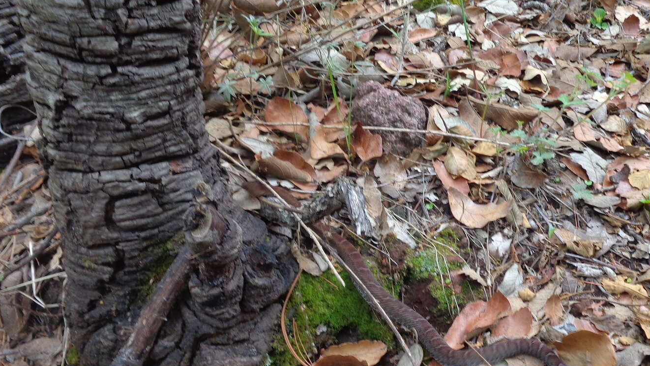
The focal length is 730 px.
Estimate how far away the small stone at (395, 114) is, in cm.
98.4
